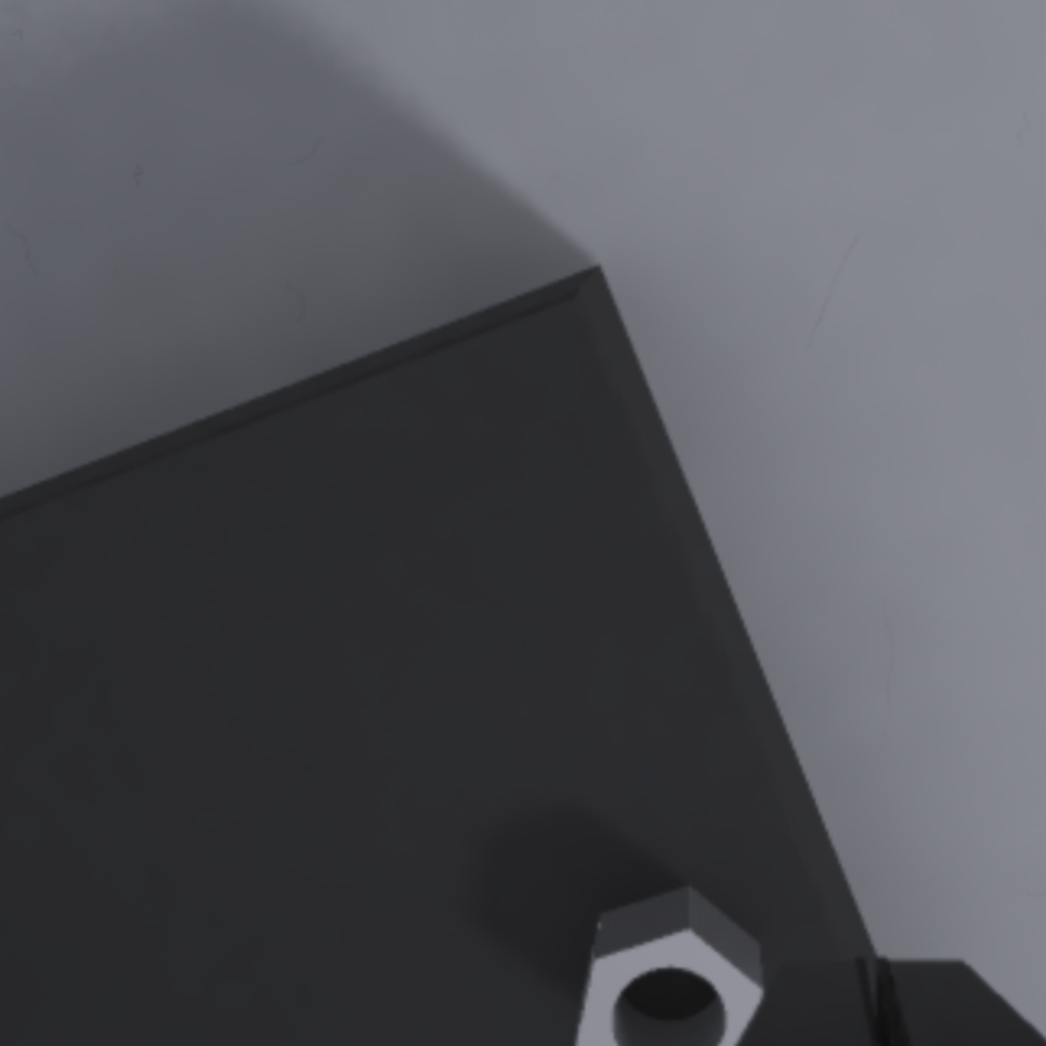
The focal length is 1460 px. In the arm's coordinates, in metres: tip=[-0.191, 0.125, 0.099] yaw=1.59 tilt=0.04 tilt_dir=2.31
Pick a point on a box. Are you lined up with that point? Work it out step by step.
Box: pixel (303, 745)
Going straight down, the gripper lands at: (797, 643)
Gap right in the image ≈ -0.060 m
Gap up in the image ≈ 0.003 m
Image right, in the arm's axes = (cos(yaw), sin(yaw)) = (cos(1.59), sin(1.59)) = (-0.019, 1.000)
Image up, in the arm's axes = (-sin(yaw), cos(yaw)) = (-1.000, -0.019)
Move = gap right * image right + gap up * image up = -0.060 * (-0.019, 1.000) + 0.003 * (-1.000, -0.019) = (-0.002, -0.060) m
Goal = tip + move = (-0.191, 0.125) + (-0.002, -0.060) = (-0.193, 0.065) m
Distance to move = sqrt((-0.002)^2 + (-0.060)^2) = 0.060 m
Lined up (within 0.02 m)? 0.060 >= 0.02, so no
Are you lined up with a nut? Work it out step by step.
Nut: pixel (667, 1044)
Going straight down, the gripper lands at: (797, 643)
Gap right in the image ≈ -0.019 m
Gap up in the image ≈ -0.033 m
Image right, in the arm's axes = (cos(yaw), sin(yaw)) = (cos(1.59), sin(1.59)) = (-0.019, 1.000)
Image up, in the arm's axes = (-sin(yaw), cos(yaw)) = (-1.000, -0.019)
Move = gap right * image right + gap up * image up = -0.019 * (-0.019, 1.000) + (-0.033) * (-1.000, -0.019) = (0.033, -0.018) m
Goal = tip + move = (-0.191, 0.125) + (0.033, -0.018) = (-0.158, 0.107) m
Distance to move = sqrt(0.033^2 + (-0.018)^2) = 0.038 m
Lined up (within 0.02 m)? 0.038 >= 0.02, so no
